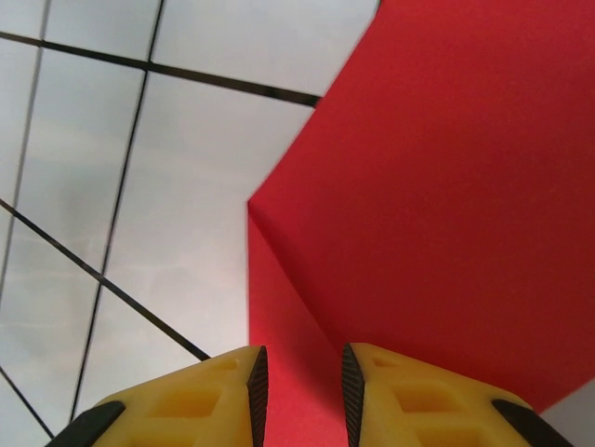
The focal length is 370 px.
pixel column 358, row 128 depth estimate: 10 cm
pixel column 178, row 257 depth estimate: 15 cm
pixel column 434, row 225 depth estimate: 9 cm
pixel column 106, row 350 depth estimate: 17 cm
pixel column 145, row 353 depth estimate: 16 cm
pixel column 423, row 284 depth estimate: 9 cm
